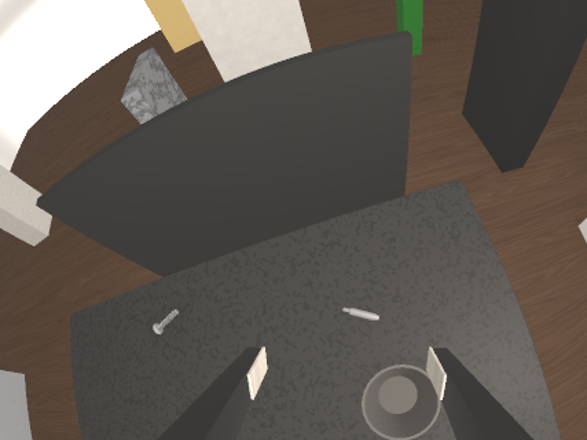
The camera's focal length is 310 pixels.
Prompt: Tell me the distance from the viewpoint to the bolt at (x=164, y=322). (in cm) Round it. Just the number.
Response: 47

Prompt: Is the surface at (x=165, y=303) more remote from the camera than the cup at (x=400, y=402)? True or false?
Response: true

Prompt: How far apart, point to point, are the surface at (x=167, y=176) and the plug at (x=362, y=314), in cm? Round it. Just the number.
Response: 50

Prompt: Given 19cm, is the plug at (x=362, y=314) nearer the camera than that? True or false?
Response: false

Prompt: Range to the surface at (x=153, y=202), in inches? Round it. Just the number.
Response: 27

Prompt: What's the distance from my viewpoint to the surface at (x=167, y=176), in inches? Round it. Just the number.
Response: 25

